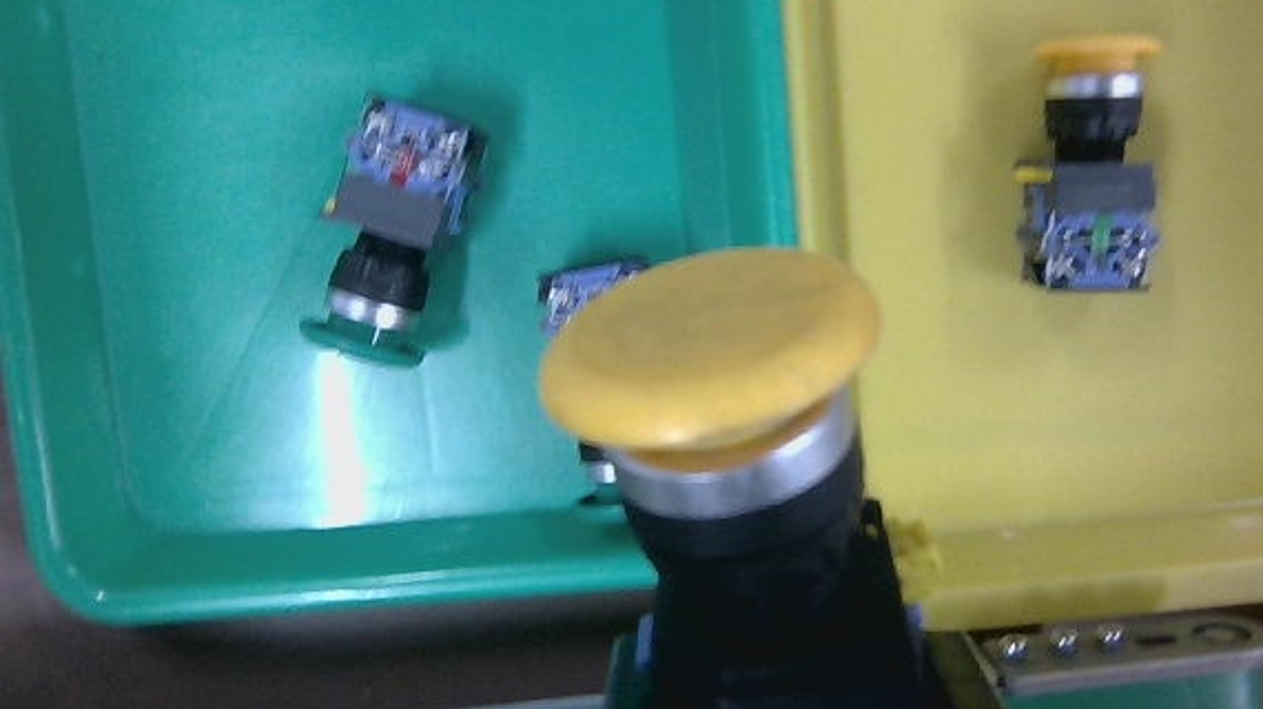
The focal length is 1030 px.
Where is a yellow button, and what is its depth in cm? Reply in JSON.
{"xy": [721, 344], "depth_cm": 11.6}
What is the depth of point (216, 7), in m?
0.33
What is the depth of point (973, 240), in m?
0.35
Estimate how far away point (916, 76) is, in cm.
34.0
